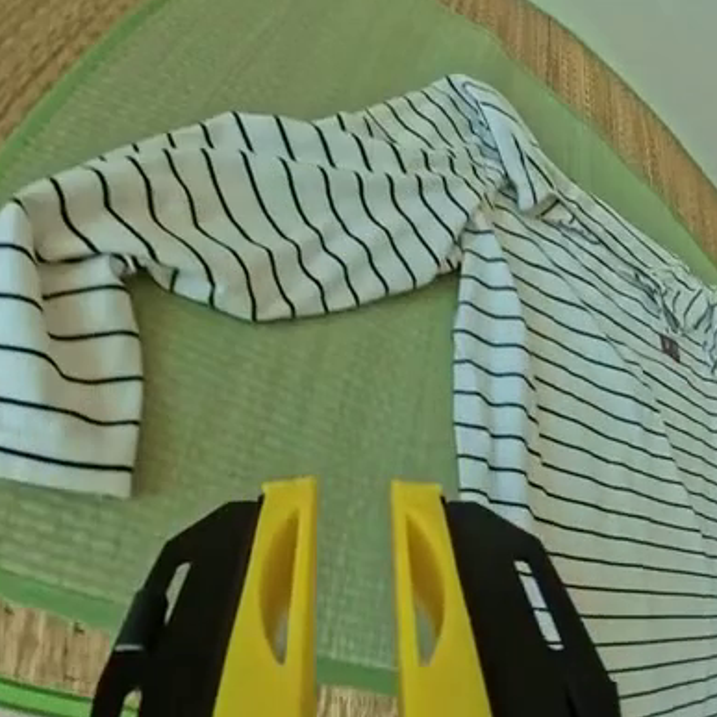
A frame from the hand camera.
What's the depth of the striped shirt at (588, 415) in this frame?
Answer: Approximately 47 centimetres.
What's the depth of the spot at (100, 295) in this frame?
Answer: Approximately 27 centimetres.
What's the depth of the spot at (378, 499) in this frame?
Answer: Approximately 33 centimetres.
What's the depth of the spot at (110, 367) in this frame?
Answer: Approximately 26 centimetres.
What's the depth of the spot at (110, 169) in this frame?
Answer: Approximately 29 centimetres.
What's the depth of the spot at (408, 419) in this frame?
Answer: Approximately 36 centimetres.
